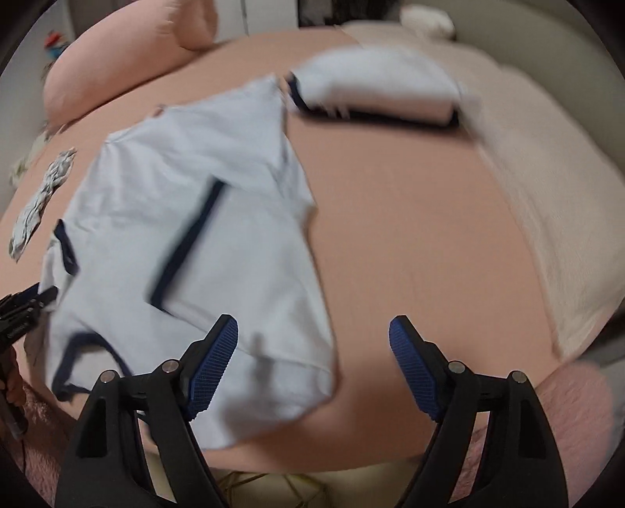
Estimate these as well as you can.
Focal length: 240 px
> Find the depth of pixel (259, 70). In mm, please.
434 millimeters
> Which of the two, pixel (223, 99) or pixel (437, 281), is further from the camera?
pixel (223, 99)
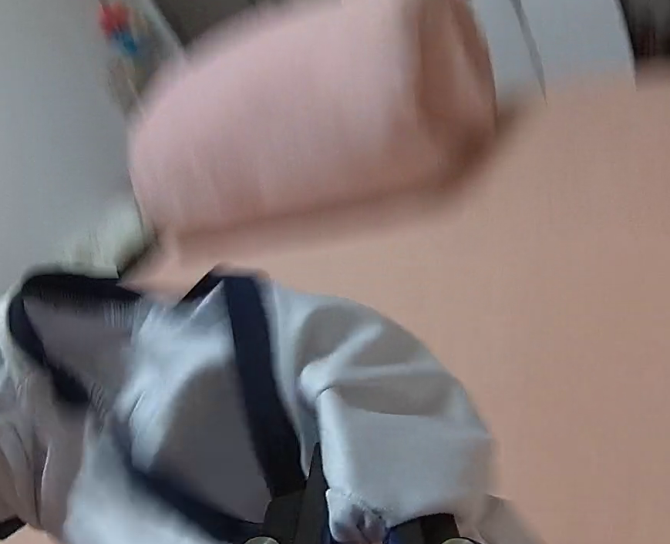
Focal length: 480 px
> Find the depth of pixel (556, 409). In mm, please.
397 millimeters
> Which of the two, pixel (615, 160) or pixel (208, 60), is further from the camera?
pixel (208, 60)
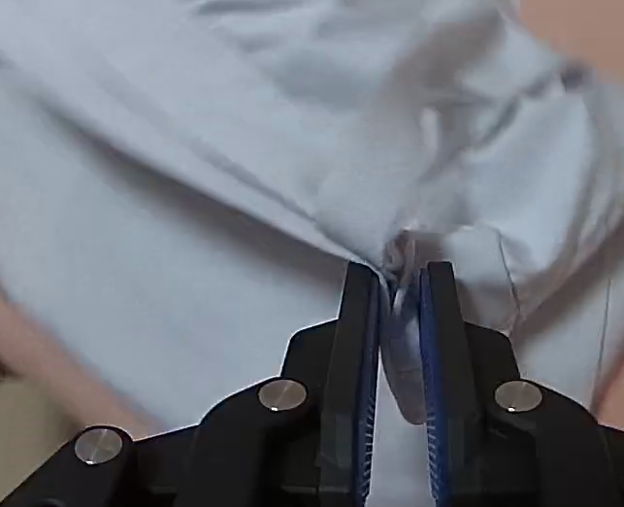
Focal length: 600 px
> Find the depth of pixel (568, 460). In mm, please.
67 millimeters
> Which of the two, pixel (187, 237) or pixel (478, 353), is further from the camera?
pixel (187, 237)
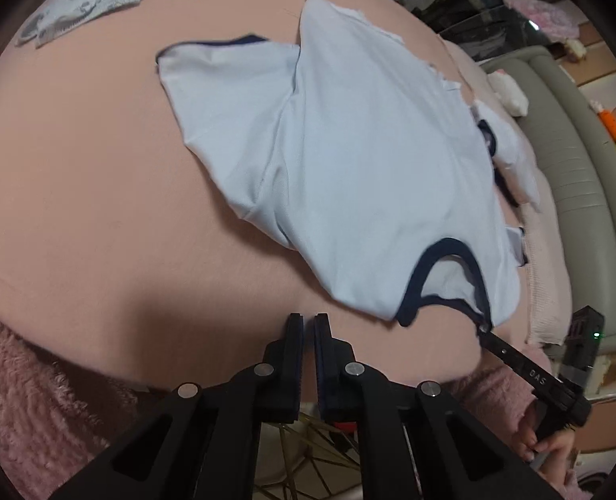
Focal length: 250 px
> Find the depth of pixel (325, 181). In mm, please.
142 millimeters
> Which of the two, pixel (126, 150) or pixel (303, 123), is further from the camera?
pixel (303, 123)
